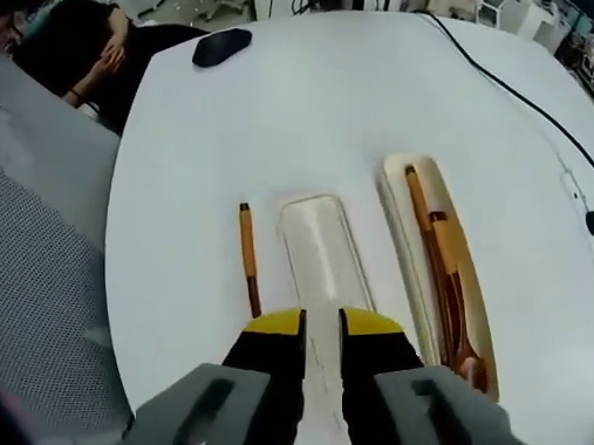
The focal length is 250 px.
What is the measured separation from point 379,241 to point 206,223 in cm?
14.3

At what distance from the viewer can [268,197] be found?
8.18 inches

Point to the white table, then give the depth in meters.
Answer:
(316, 101), 0.246 meters

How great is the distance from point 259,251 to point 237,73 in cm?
24.0

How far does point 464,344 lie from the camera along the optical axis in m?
0.14

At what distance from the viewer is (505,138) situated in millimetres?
214

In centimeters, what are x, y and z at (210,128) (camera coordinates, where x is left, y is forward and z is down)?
(9.6, 24.4, -10.0)

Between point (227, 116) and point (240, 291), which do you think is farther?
point (227, 116)

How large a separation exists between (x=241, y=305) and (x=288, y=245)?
0.06 metres

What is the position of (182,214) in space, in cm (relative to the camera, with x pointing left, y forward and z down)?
(10.4, 20.8, -0.5)

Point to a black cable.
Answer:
(516, 95)

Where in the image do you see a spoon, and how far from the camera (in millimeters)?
[453,288], 156 millimeters

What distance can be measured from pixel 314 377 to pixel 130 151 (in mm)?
305

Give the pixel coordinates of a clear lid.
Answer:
(322, 247)

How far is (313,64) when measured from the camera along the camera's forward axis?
10.75 inches

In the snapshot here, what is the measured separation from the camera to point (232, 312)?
17.6 centimetres

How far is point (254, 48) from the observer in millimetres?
301

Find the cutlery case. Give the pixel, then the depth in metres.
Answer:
(398, 200), 0.192 metres

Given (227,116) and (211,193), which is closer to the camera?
(211,193)

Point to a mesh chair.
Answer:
(18,265)

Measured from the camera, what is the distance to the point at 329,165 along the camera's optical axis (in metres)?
0.21

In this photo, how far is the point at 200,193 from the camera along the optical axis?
214 mm

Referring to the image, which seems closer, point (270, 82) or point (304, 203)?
point (304, 203)
